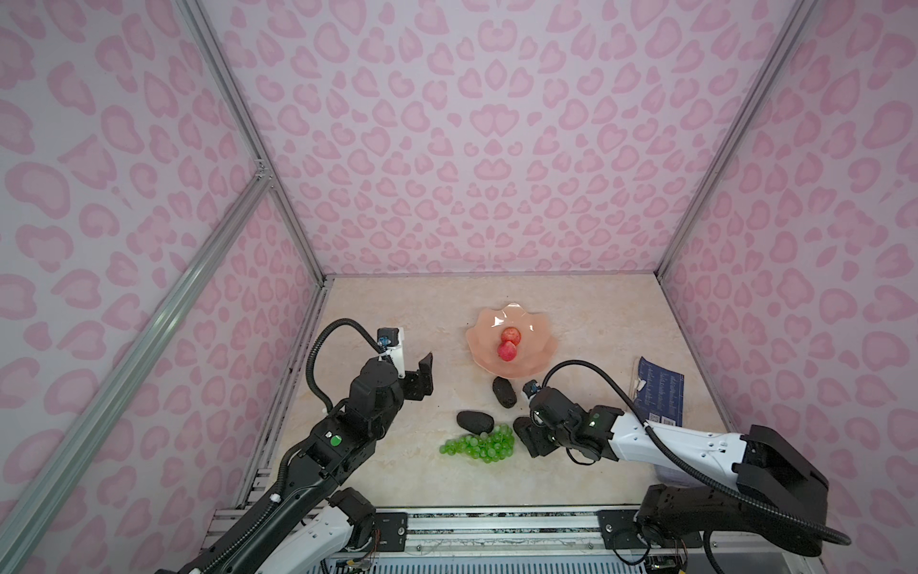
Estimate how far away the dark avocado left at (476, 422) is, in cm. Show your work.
Physical size ≈ 9.4 cm
Edges: (457, 418), (494, 427)
Size in pixels = √((494 − 457)² + (427 − 418)²) = 38 px
Focal length ≈ 360 px
Distance from the camera = focal length × physical size / size in pixels = 360 × 9.4 / 38 = 89.1 cm
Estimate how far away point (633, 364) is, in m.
1.001
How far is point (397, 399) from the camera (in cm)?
60.9
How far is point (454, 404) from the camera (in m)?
0.935
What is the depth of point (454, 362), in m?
1.020
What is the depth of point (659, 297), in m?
1.175
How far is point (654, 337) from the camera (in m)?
1.069
